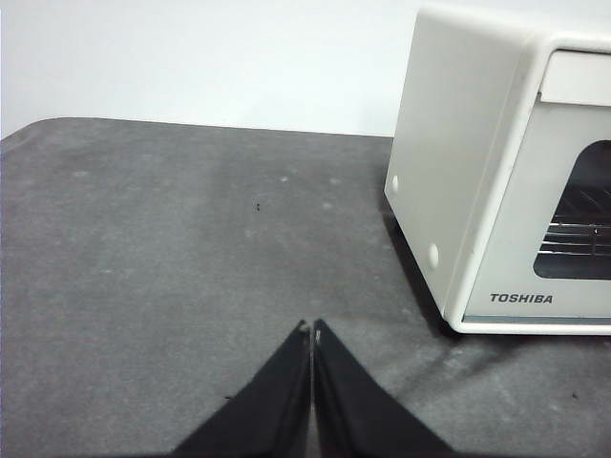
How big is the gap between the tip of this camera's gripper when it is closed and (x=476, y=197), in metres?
0.16

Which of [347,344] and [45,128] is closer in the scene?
[347,344]

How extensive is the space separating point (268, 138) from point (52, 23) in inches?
13.51

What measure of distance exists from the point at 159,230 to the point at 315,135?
1.166ft

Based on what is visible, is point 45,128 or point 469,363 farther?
point 45,128

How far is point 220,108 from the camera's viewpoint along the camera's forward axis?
69.0 centimetres

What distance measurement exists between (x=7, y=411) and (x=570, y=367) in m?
0.35

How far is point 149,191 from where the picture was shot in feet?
1.59

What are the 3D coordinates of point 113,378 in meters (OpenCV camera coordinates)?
(-0.121, 0.091, 0.265)

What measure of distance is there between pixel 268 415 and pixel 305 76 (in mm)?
656

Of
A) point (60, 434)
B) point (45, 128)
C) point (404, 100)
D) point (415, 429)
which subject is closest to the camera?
point (415, 429)

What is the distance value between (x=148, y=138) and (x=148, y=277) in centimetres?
34.5

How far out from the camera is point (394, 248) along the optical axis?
0.42 metres

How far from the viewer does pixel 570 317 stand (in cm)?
29.2

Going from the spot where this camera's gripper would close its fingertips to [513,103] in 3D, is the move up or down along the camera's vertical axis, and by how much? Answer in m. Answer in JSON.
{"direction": "up", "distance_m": 0.091}

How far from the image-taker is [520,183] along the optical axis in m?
0.23

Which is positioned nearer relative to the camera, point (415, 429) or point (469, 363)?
point (415, 429)

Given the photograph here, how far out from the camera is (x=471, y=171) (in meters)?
0.26

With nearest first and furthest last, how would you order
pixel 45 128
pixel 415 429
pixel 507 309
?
pixel 415 429
pixel 507 309
pixel 45 128

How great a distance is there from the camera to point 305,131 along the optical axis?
2.350 ft

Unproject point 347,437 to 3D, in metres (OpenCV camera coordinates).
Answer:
(0.005, 0.033, 0.069)

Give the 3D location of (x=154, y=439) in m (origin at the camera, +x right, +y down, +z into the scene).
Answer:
(-0.085, 0.112, 0.233)

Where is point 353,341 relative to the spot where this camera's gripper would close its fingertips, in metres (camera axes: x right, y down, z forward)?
(0.028, 0.049, 0.183)

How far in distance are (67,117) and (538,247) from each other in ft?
2.29

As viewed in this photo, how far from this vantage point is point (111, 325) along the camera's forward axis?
0.992ft

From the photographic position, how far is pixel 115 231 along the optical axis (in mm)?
409

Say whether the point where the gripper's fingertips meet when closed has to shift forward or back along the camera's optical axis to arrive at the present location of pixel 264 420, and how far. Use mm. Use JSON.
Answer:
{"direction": "back", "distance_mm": 50}
